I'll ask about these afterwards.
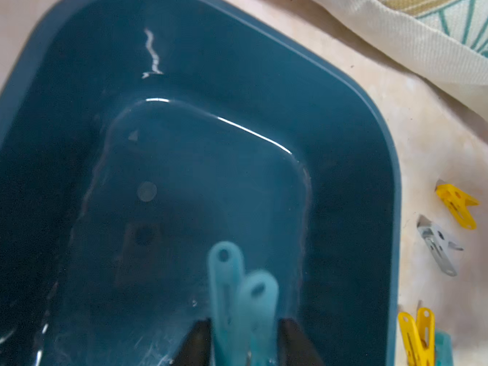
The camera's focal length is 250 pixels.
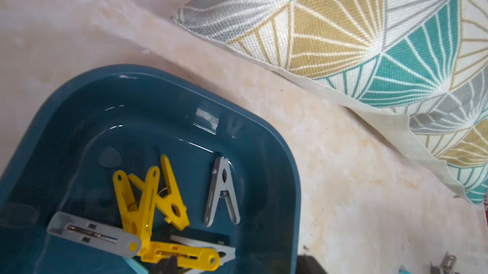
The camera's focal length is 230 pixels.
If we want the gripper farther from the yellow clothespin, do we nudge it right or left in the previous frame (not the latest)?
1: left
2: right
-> 1
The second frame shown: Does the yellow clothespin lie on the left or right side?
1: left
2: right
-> 1
